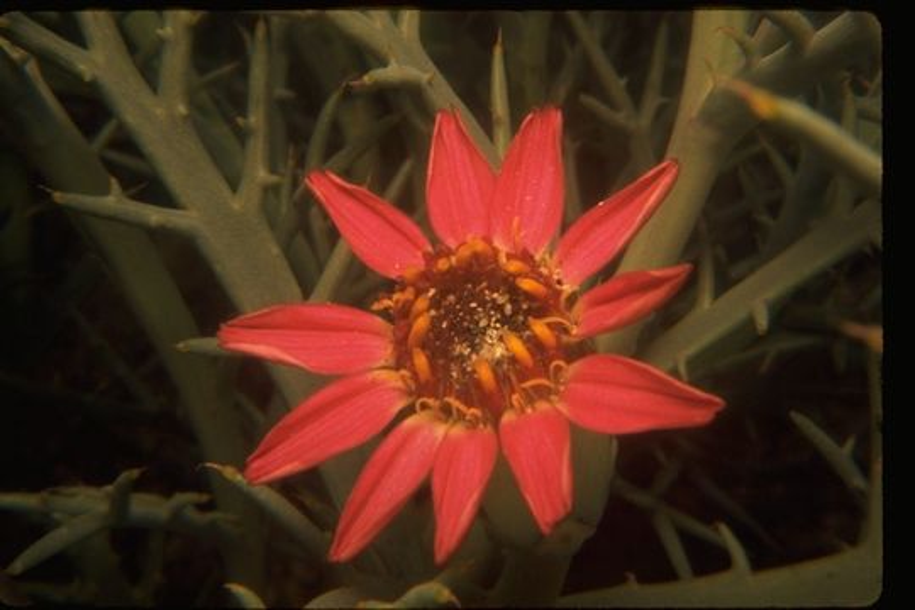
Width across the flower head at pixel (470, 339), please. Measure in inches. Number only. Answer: 1.4
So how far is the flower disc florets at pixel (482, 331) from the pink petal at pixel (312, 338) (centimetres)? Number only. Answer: 1.1
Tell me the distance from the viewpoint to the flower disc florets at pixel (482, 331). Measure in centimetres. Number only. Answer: 12.0
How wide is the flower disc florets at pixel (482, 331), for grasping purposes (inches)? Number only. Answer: 0.5
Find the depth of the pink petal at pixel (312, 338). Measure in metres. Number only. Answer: 0.118
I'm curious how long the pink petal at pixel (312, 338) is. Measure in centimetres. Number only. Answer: 1.1
